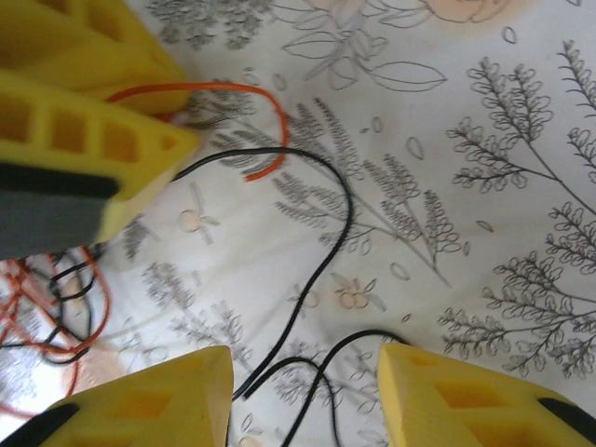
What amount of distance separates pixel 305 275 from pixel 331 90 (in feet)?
0.19

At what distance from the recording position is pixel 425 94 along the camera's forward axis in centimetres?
10.3

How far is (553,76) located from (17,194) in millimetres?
125

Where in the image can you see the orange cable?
(265, 93)

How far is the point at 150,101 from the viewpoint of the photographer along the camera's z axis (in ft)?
0.38

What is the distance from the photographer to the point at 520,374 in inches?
4.02

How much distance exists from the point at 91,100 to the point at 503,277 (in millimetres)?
116

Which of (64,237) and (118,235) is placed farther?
(118,235)

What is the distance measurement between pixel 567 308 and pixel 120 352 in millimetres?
159

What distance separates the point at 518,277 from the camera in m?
0.10

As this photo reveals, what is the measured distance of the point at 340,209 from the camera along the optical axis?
11.4 cm

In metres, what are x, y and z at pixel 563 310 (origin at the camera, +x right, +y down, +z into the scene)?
(0.071, 0.024, 0.097)

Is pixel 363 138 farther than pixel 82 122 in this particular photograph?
Yes

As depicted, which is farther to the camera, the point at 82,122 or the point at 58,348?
the point at 58,348

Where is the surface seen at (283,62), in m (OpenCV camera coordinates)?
(-0.005, -0.051, 0.116)

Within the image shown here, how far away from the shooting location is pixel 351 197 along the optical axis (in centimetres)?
11.3

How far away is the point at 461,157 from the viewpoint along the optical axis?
10.2 cm

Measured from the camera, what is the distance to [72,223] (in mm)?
86
